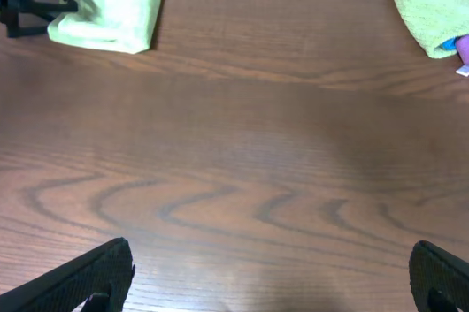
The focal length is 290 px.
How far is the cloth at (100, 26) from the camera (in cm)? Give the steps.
Real size ≈ 16.2 cm
Edge pixels: (48, 26), (154, 26)
Apparent size = 154 − 48 = 106 px
Distance from the camera = focal length × real size ÷ apparent size = 290 × 16.2 ÷ 106 = 44.3 cm
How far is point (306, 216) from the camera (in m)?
0.404
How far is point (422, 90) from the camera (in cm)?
46.9
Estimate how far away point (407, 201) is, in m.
0.413
